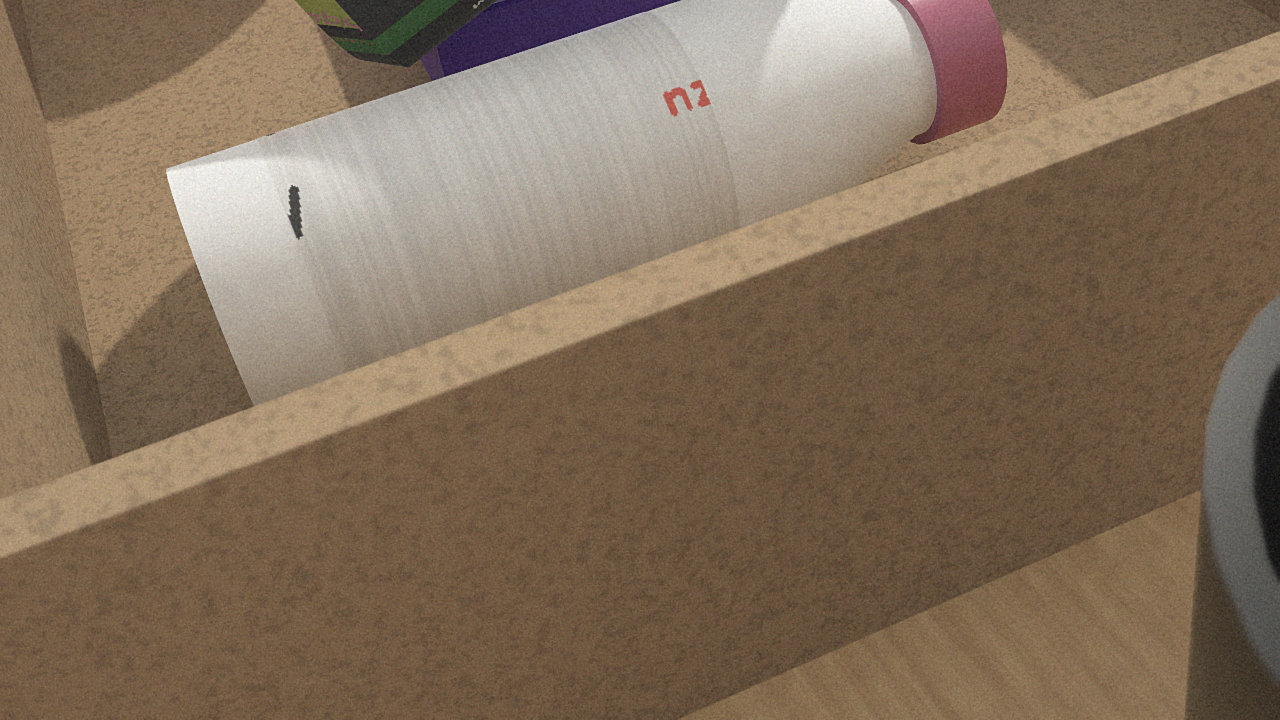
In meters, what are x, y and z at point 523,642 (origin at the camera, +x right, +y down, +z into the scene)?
(-0.014, 0.035, 0.175)

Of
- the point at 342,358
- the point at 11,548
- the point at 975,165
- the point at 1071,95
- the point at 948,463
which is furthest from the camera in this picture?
the point at 1071,95

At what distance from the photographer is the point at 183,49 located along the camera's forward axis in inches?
13.44

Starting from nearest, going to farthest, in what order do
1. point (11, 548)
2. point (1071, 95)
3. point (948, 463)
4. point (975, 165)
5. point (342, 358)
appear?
point (11, 548)
point (975, 165)
point (948, 463)
point (342, 358)
point (1071, 95)

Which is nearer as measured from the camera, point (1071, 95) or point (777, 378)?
point (777, 378)

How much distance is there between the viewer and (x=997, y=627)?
0.670 ft

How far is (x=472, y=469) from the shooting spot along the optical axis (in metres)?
0.15

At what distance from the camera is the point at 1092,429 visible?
0.20 metres

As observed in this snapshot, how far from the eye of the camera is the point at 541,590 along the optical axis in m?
0.17

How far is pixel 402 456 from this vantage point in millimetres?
147

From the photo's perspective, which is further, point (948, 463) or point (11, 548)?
point (948, 463)

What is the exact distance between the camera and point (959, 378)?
0.578 ft

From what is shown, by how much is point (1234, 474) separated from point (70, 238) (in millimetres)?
254

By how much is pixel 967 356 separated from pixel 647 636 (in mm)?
54

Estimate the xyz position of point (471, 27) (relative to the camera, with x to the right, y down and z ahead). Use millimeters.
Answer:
(-34, -66, 286)

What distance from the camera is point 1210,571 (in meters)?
0.09

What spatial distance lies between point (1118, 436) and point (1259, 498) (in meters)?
0.09

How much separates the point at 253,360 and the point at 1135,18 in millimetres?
199

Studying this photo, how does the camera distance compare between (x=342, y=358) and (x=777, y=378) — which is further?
(x=342, y=358)

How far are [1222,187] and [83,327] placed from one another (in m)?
0.20

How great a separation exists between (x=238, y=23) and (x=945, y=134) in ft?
0.59

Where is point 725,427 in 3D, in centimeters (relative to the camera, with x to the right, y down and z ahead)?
(1.0, 0.8, 16.5)

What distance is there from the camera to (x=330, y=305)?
21.8cm
